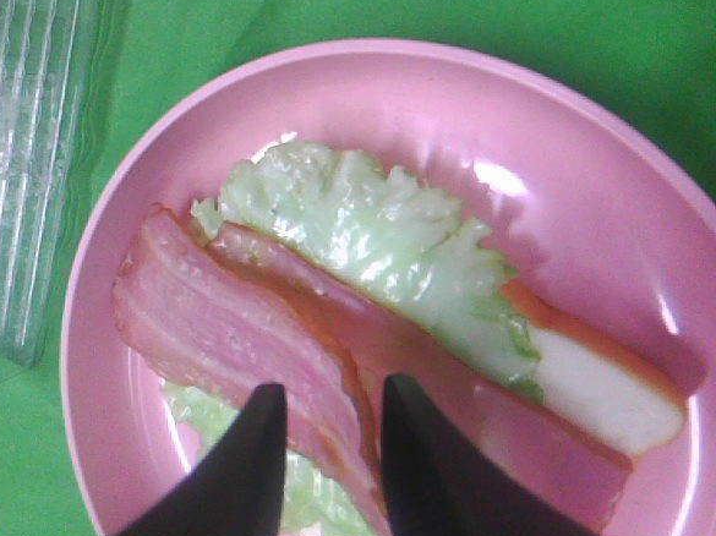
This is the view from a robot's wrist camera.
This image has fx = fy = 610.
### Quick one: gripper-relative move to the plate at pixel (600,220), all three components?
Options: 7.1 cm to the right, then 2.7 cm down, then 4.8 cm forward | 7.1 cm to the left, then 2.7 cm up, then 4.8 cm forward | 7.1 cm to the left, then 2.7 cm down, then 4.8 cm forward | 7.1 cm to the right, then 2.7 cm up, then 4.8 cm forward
7.1 cm to the right, then 2.7 cm up, then 4.8 cm forward

